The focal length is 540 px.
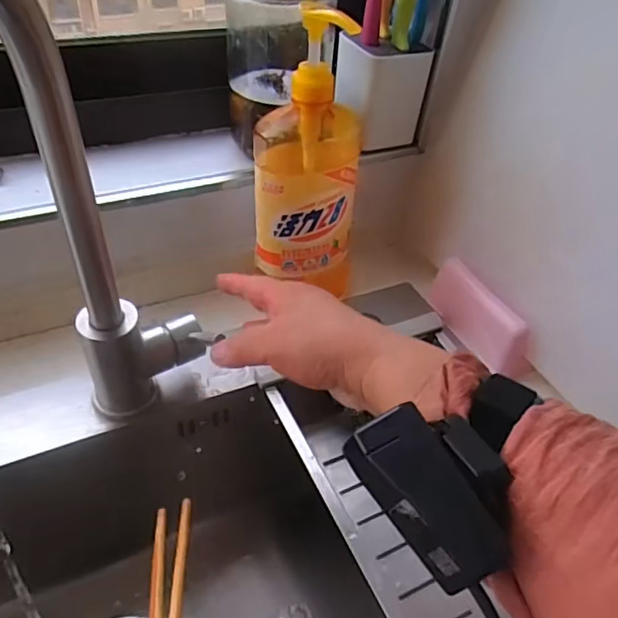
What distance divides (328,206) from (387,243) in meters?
0.20

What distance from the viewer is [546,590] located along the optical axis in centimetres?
20.1

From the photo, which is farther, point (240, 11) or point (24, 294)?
point (24, 294)

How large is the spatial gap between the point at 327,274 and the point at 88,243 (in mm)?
286

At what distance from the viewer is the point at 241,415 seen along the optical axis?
2.149 ft

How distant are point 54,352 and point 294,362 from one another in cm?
33.2

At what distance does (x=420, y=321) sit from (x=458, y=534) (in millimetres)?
364

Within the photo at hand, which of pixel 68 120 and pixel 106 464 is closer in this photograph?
pixel 68 120

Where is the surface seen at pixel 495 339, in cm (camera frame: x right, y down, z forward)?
(17.7, 2.9, 51.7)

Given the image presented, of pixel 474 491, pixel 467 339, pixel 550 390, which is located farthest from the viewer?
pixel 467 339

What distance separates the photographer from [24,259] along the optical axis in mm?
494

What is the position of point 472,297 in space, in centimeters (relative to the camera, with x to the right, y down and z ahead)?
(16.1, -1.2, 53.7)

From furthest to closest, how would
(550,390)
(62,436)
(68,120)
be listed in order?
(550,390) > (62,436) > (68,120)

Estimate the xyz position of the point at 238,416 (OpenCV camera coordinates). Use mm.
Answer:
(-85, 130, 654)

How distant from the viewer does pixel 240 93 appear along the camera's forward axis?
0.52 m

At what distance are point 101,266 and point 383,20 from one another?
1.228 ft

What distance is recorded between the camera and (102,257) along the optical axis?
365 millimetres

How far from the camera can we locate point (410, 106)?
57.5 centimetres

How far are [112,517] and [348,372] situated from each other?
425 millimetres

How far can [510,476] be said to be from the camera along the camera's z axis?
21.9cm

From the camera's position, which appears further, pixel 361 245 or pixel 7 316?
pixel 361 245

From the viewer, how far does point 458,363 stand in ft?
0.83
